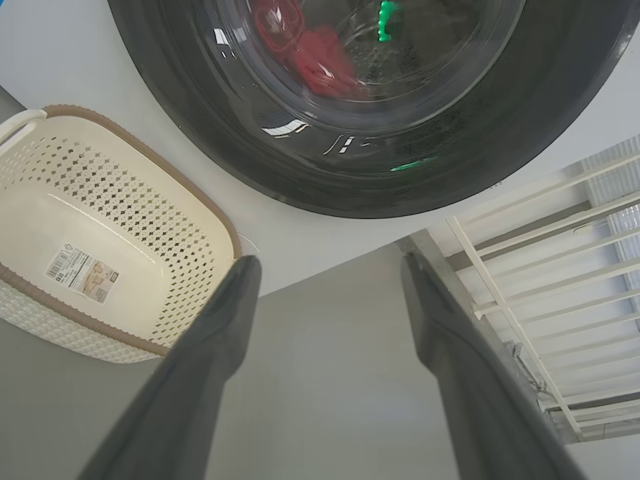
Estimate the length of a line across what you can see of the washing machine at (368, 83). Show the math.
Actual span ≈ 45.8 cm
Opposite edges: (147, 83), (603, 83)
Span in the image = 603 - 147 = 456 px
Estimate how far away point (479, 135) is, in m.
0.379
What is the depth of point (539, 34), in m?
0.327
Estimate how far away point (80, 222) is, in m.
0.501
